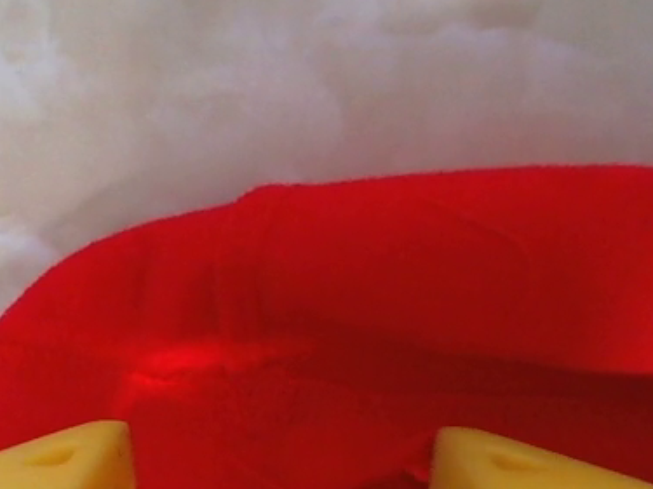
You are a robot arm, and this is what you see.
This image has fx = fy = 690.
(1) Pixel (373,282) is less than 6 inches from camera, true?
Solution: yes
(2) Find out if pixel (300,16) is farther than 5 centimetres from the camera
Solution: yes
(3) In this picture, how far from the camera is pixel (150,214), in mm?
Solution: roughly 116 millimetres
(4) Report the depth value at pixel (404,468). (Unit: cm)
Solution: roughly 10.3 centimetres
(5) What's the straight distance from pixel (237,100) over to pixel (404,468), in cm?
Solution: roughly 6.2 centimetres
